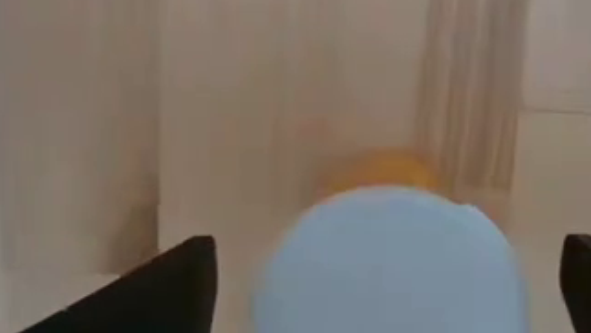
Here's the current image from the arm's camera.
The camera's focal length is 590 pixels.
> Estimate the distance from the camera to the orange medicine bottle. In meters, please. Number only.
0.092
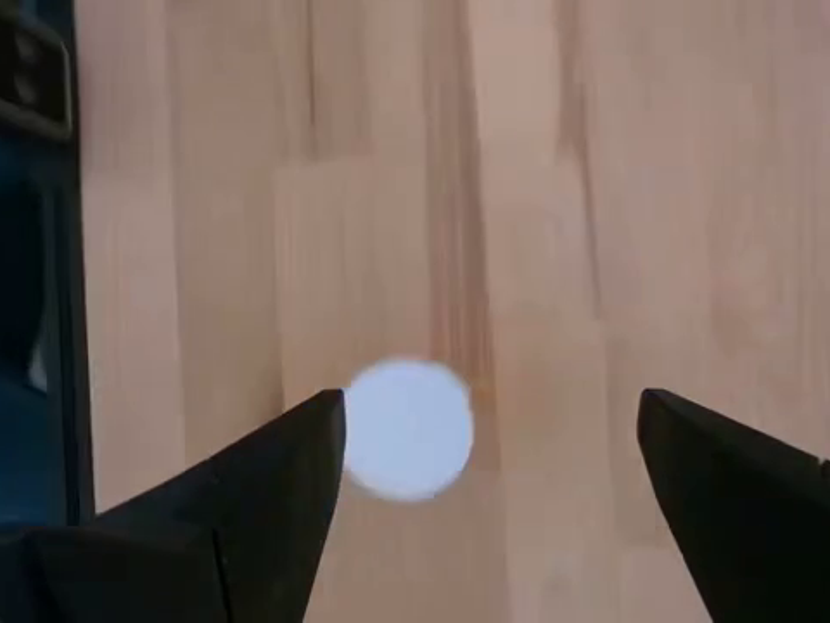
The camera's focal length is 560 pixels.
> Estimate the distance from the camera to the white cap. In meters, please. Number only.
0.176
